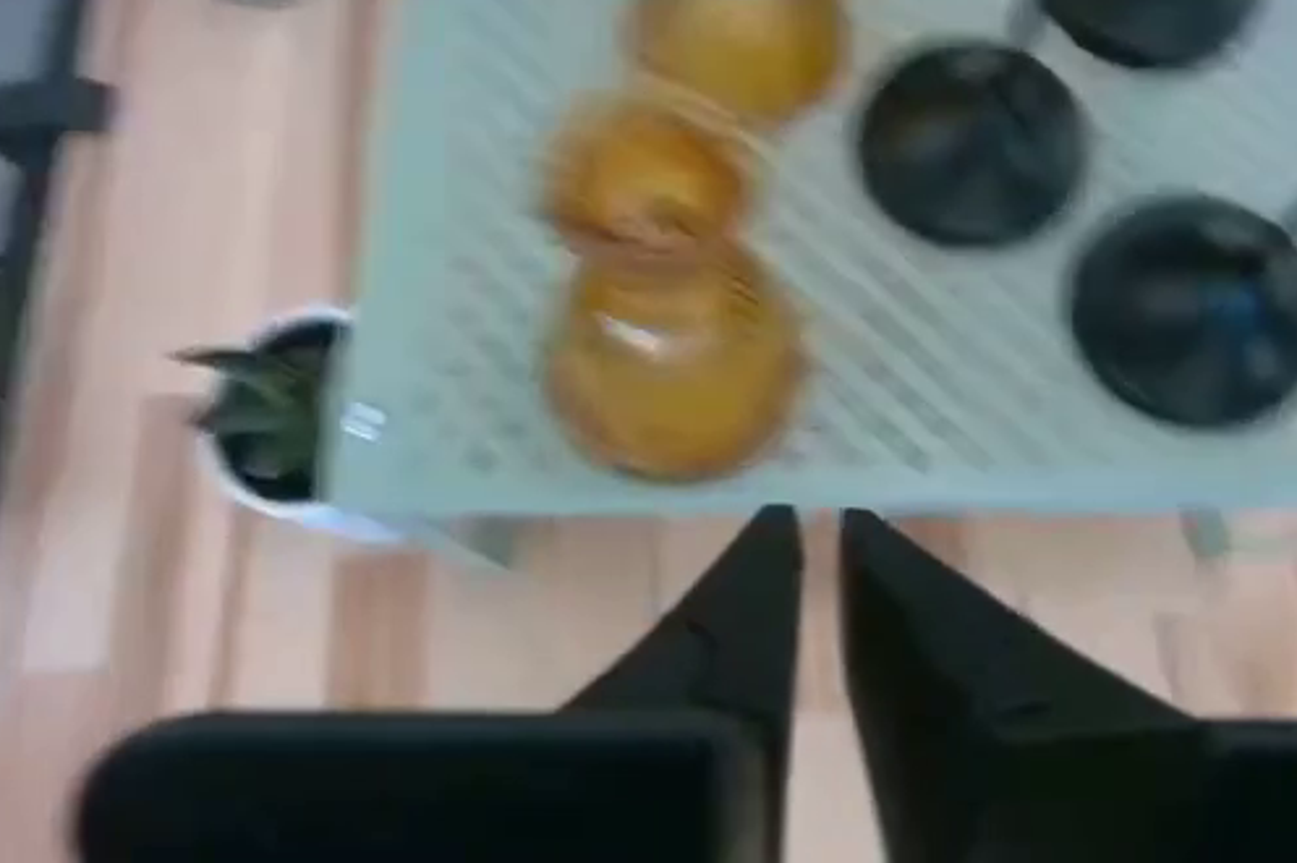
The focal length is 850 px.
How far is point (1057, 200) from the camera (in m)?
0.230
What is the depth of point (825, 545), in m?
0.092
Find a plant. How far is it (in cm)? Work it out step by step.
Location: (257, 417)
Opposite edges: (250, 350), (254, 478)
Size in pixels = √((254 − 250)² + (478 − 350)²) = 128 px
Real size ≈ 4.2 cm
Depth = focal length × real size ÷ size in pixels = 850 × 4.2 ÷ 128 = 27.9 cm
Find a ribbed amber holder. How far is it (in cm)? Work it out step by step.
Location: (741, 24)
Opposite edges: (631, 26), (843, 26)
Size in pixels = 843 − 631 = 212 px
Real size ≈ 6.1 cm
Depth = focal length × real size ÷ size in pixels = 850 × 6.1 ÷ 212 = 24.5 cm
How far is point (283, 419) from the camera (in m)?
0.276
